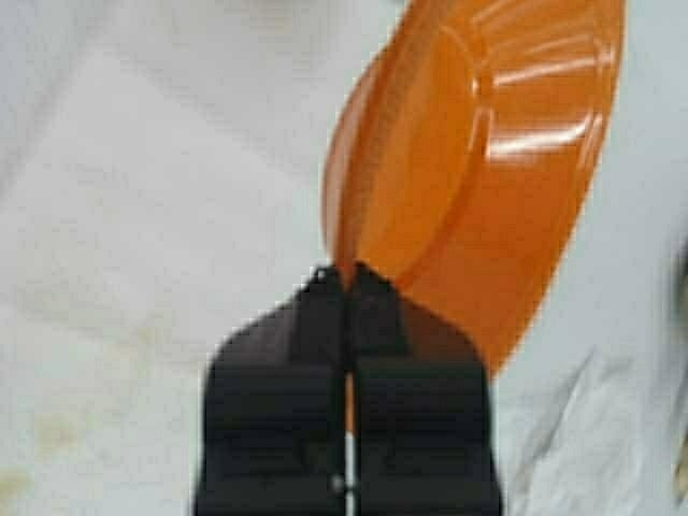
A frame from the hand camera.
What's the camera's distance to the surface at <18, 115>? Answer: 31.9 centimeters
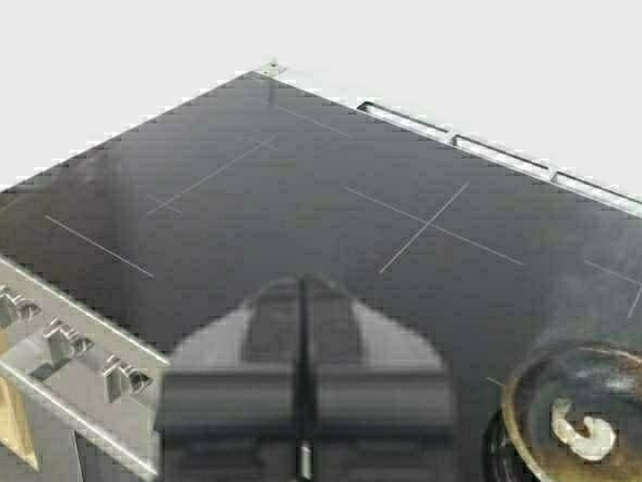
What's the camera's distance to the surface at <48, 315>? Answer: 81.0 centimeters
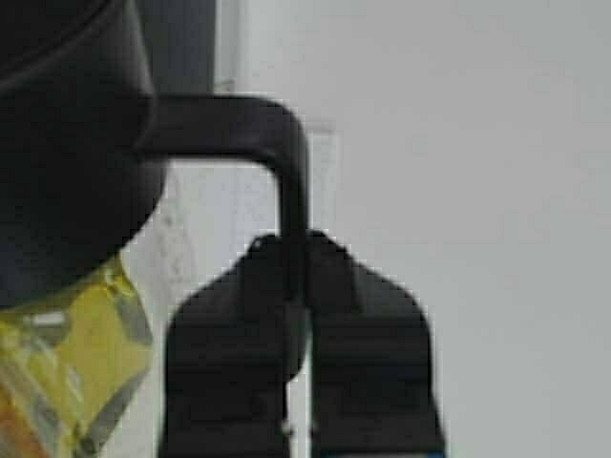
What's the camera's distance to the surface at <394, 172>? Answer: 55.8 centimeters
